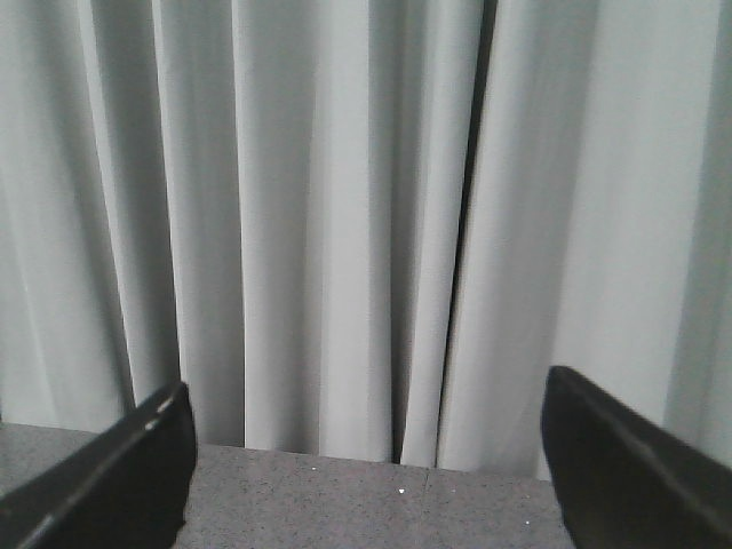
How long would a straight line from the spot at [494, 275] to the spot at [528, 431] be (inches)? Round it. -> ~8 inches
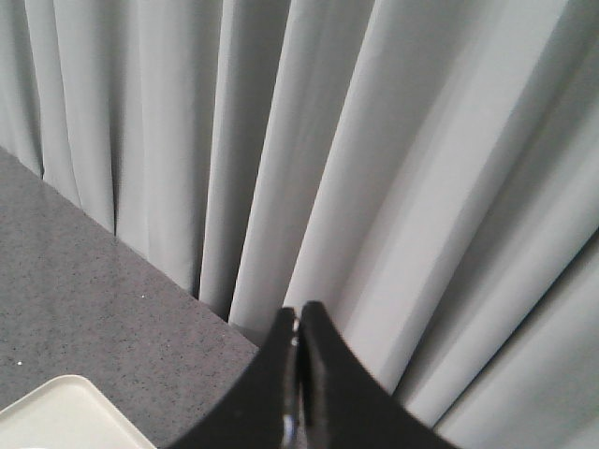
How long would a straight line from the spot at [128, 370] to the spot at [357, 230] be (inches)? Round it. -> ~14 inches
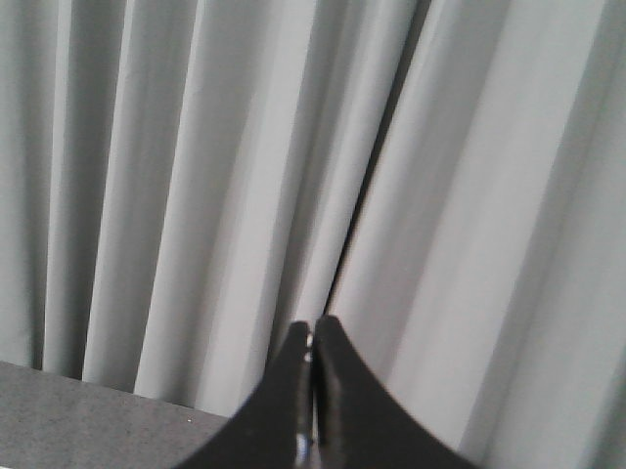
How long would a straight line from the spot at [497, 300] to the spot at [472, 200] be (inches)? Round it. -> ~5 inches
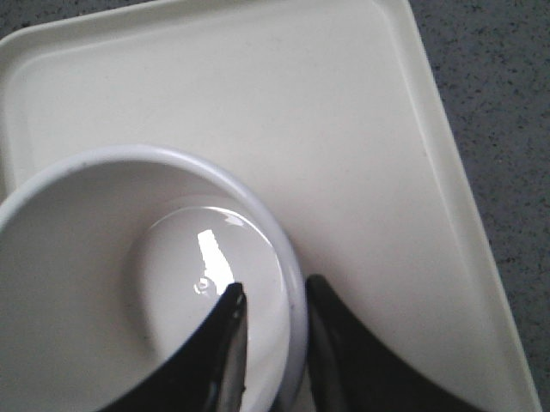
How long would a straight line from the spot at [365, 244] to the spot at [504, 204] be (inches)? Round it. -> ~3 inches
